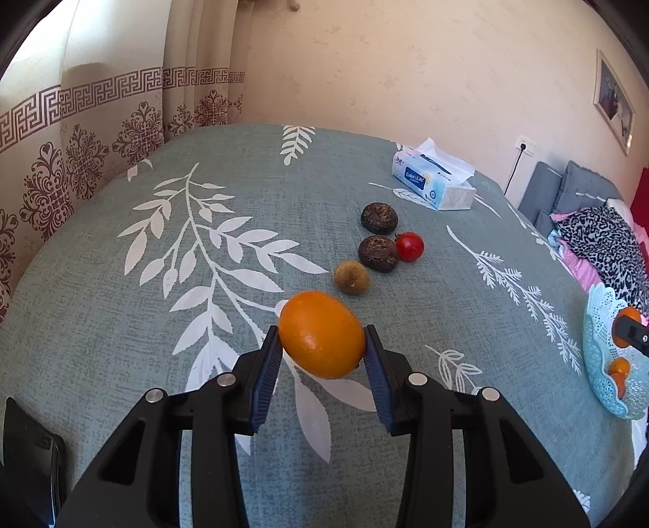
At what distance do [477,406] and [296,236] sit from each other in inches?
8.19

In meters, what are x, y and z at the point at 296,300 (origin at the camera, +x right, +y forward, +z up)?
(-0.011, 0.111, -0.015)

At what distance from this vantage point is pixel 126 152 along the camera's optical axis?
33.8 cm

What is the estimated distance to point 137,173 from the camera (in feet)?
0.917

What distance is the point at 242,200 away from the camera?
268 mm

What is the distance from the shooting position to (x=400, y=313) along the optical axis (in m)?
0.191

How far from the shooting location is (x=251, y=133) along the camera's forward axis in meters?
0.424

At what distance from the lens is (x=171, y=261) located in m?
0.188

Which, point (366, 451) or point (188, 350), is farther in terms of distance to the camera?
point (188, 350)

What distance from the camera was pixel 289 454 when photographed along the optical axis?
4.11 inches

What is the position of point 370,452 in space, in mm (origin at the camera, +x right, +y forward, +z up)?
(28, 111, -103)

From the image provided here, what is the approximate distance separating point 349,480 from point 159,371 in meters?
0.128

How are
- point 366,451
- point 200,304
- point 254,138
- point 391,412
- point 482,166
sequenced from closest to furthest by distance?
point 391,412 → point 366,451 → point 200,304 → point 254,138 → point 482,166

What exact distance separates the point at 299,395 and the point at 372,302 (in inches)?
3.75

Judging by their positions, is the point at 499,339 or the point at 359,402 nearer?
the point at 359,402

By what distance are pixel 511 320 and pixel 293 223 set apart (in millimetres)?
251

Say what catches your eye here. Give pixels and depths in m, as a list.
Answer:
- red tomato (410, 245): 0.229 m
- small brown fruit (351, 277): 0.186 m
- smooth orange (322, 333): 0.101 m
- tissue box (434, 185): 0.325 m

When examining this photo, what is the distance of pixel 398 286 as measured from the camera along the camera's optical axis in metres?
0.213
